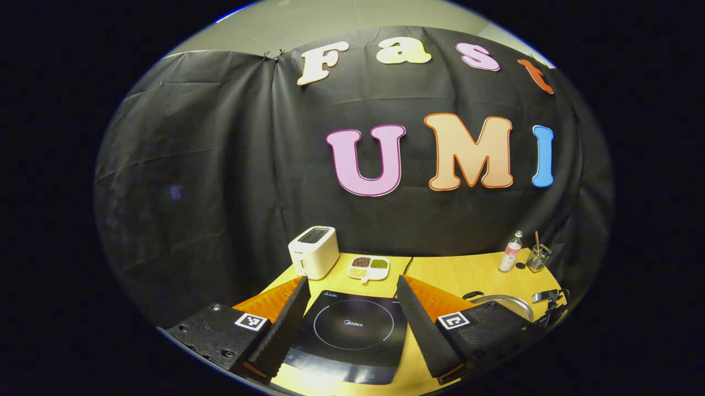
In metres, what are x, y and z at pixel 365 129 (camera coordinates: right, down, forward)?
(0.044, -0.294, 0.570)

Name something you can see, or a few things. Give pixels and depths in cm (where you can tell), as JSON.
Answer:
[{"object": "cooktop", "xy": [352, 330], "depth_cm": 31.4}, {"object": "bottle", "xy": [510, 252]}, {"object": "small divided dish", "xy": [368, 267], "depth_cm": 62.8}, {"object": "white toaster", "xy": [312, 251], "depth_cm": 54.9}, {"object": "glass jar", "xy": [537, 258]}]

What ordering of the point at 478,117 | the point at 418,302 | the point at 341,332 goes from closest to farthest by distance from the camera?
the point at 418,302 → the point at 341,332 → the point at 478,117

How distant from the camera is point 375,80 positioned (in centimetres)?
49.4

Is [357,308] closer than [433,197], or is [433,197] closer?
[357,308]

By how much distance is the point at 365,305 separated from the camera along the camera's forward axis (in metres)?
0.401

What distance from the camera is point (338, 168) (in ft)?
2.123

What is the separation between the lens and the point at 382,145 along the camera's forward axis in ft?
1.866

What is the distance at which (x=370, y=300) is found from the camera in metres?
0.419

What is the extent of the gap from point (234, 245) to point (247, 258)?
9.8 centimetres

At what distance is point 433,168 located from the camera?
547mm

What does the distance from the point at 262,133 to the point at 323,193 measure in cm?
42.3

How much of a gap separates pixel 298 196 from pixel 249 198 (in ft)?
0.738

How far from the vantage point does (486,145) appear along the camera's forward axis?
1.489 ft

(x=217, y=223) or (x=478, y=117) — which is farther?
(x=217, y=223)

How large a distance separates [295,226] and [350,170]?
392 millimetres

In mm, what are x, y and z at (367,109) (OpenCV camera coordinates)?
(53, -375, 543)

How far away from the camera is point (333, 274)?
0.615 metres
